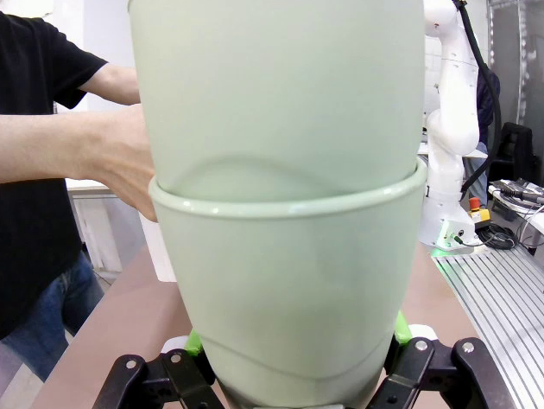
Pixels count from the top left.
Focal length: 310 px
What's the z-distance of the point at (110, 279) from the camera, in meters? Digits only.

1.982

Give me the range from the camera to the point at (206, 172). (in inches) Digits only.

2.4

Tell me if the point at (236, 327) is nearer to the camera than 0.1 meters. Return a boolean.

True

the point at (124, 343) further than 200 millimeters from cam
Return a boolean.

True

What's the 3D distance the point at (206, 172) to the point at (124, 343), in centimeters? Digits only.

42.6

